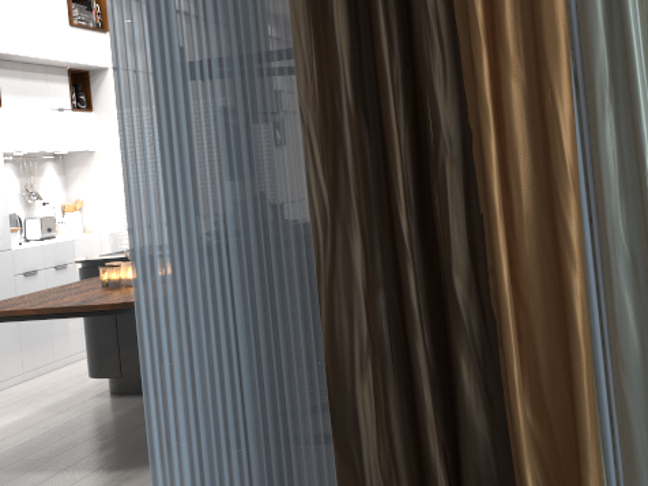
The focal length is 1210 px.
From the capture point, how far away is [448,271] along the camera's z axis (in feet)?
9.22

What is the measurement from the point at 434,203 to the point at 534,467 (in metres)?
0.62

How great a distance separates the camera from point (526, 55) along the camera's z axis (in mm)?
2777

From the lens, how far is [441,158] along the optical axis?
9.19ft

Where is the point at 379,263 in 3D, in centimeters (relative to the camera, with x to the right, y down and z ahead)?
(13, 5, 285)

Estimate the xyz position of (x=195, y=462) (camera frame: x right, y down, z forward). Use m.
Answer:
(-0.33, 0.55, 3.09)

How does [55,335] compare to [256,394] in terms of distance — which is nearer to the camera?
[256,394]

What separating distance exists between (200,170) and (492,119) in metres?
0.76

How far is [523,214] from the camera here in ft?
9.15

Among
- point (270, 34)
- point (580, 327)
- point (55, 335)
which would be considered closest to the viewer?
point (580, 327)

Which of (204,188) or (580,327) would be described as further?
(204,188)

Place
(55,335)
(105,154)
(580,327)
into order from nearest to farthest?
(580,327), (55,335), (105,154)

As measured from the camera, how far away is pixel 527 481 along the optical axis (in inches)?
108

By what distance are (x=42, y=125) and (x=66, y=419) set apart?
131 inches

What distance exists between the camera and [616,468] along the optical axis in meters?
2.83

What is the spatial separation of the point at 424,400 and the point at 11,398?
571 centimetres

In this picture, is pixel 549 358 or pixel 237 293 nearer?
pixel 549 358

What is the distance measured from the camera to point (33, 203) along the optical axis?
10037 millimetres

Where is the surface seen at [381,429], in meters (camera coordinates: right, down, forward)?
(0.13, 0.42, 2.82)

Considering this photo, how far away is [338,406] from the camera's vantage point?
2801 mm

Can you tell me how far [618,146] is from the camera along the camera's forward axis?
2740mm

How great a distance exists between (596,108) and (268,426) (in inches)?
43.4

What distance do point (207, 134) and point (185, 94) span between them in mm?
117
